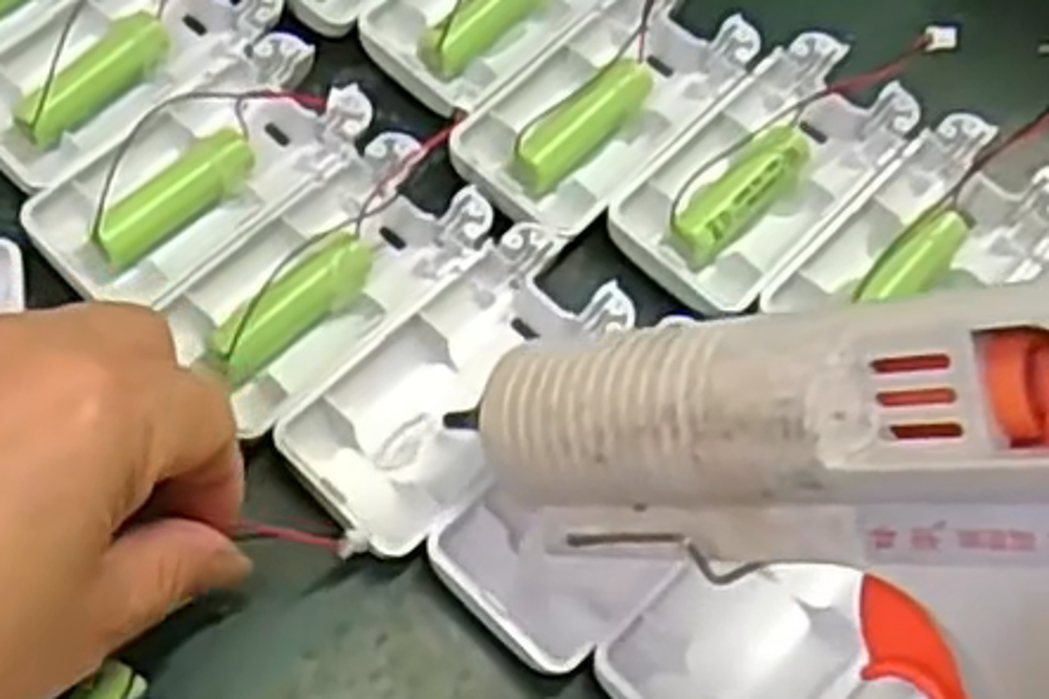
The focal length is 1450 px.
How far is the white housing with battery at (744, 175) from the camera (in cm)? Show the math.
Edge pixels: (846, 46), (632, 263)
Actual span ≈ 8.6 cm
Apparent span = √((846 − 632)² + (263 − 46)²) = 305 px
Depth = focal length × actual span / apparent span = 1450 × 8.6 / 305 = 40.9 cm
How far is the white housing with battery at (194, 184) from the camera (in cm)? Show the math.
Edge pixels: (75, 290), (357, 90)
Actual span ≈ 9.4 cm
Apparent span = √((357 − 75)² + (290 − 90)²) = 346 px
Depth = focal length × actual span / apparent span = 1450 × 9.4 / 346 = 39.4 cm
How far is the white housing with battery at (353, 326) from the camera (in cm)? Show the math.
Edge pixels: (239, 426), (492, 213)
Actual span ≈ 8.7 cm
Apparent span = √((492 − 239)² + (426 − 213)²) = 331 px
Depth = focal length × actual span / apparent span = 1450 × 8.7 / 331 = 38.1 cm
